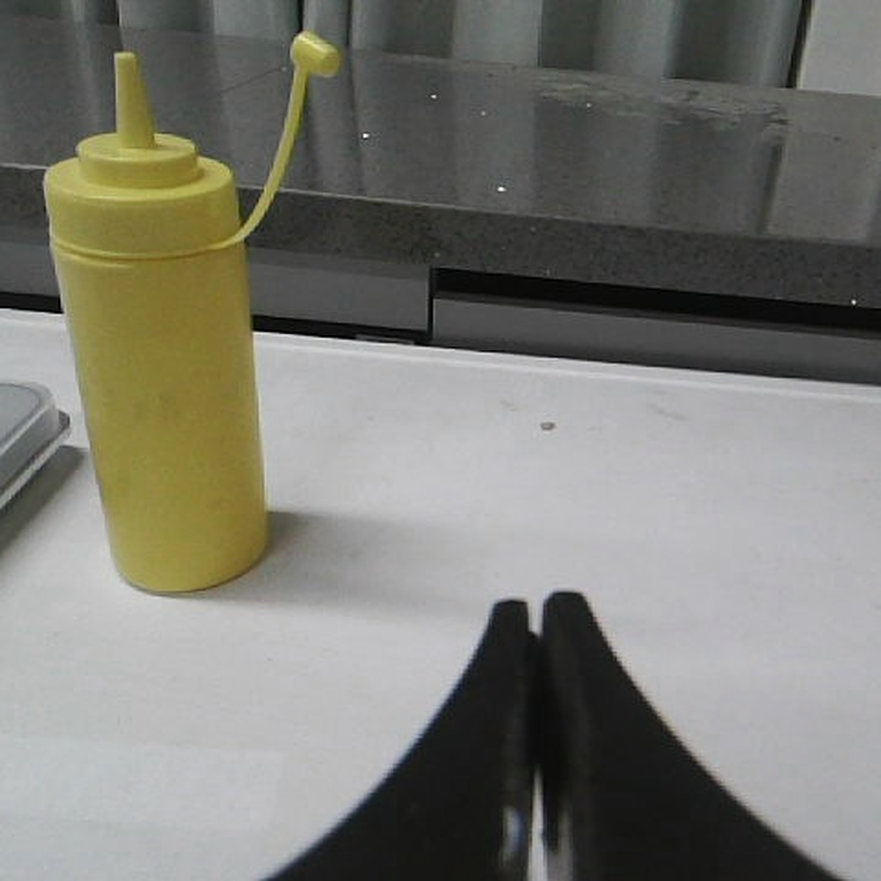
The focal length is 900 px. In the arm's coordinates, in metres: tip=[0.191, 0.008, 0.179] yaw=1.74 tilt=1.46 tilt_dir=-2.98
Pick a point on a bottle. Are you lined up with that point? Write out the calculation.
Bottle: pixel (149, 234)
Going straight down, the gripper lands: below the image
Offset right in the image ≈ -0.130 m
Offset up in the image ≈ 0.202 m
Image right, in the arm's axes = (cos(yaw), sin(yaw)) = (cos(1.74), sin(1.74)) = (-0.168, 0.986)
Image up, in the arm's axes = (-sin(yaw), cos(yaw)) = (-0.986, -0.168)
Move = offset right × image right + offset up × image up = -0.130 × (-0.168, 0.986) + 0.202 × (-0.986, -0.168) = (-0.177, -0.162) m
Target = tip + move = (0.191, 0.008) + (-0.177, -0.162) = (0.014, -0.154) m
Length of the move = √((-0.177)² + (-0.162)²) = 0.240 m
Lined up (within 0.02 m)? 0.240 ≥ 0.02, so no
